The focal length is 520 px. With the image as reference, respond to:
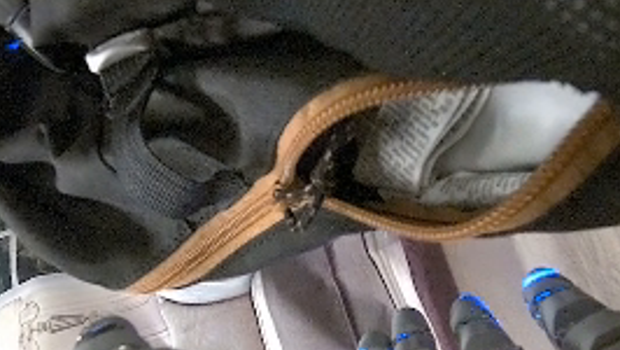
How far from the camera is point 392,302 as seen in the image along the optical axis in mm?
497

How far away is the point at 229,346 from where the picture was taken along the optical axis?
57.6 cm

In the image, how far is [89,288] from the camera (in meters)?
0.696

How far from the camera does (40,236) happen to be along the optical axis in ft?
0.874

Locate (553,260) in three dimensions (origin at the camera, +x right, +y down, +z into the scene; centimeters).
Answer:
(19.7, 6.6, 43.0)

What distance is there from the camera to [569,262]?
1.390 feet

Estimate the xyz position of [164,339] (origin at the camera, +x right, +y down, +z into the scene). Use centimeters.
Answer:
(-19.3, 19.9, 64.5)

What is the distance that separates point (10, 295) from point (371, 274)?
0.537 meters

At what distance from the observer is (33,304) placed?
684 millimetres

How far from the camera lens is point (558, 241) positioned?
17.04 inches

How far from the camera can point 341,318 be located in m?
0.515
